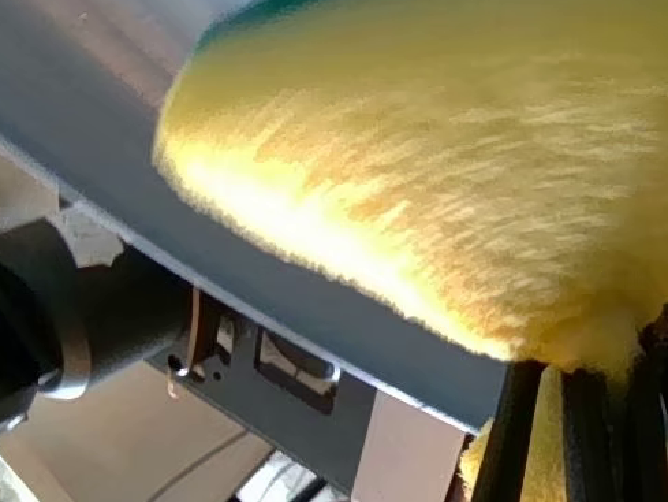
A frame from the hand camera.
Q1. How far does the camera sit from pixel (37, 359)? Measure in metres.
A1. Close to 0.421 m.

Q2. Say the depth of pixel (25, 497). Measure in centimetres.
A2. Around 141.9 cm.

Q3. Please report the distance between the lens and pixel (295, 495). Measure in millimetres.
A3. Pixel (295, 495) sits about 2092 mm away.

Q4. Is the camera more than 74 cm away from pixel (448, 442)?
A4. No

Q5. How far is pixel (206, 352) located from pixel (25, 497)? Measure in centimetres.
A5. Looks like 104.7 cm.

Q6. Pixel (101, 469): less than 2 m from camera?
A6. Yes

